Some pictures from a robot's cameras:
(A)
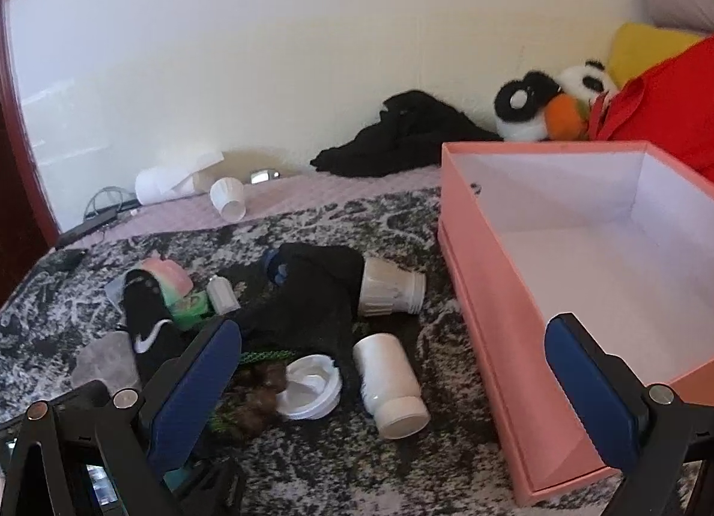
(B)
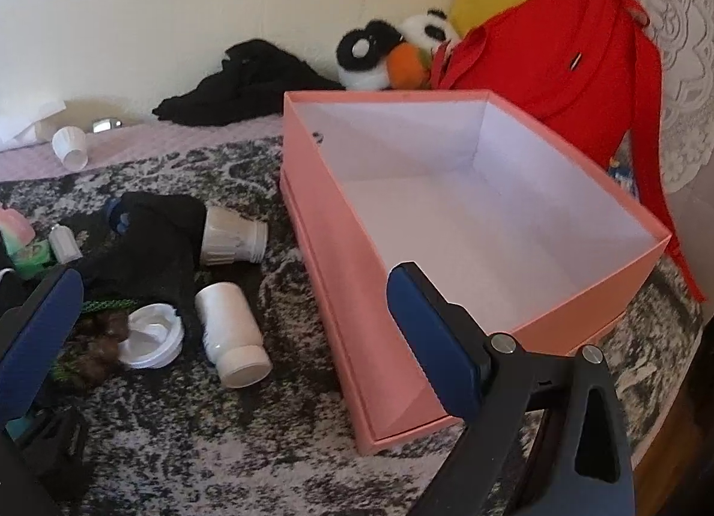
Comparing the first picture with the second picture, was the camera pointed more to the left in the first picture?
yes
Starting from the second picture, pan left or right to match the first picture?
left
